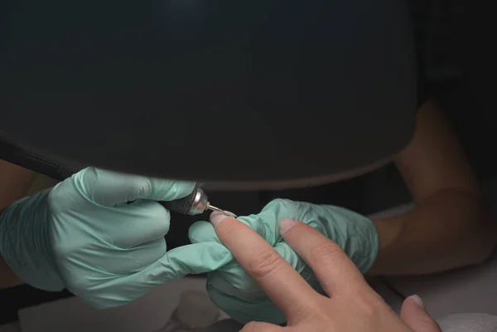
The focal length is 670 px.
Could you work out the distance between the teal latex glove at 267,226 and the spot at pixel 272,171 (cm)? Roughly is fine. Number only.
19
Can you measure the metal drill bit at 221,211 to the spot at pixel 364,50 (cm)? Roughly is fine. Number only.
19
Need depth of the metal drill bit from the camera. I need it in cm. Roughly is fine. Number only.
42
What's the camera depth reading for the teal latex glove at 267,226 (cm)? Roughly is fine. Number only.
43
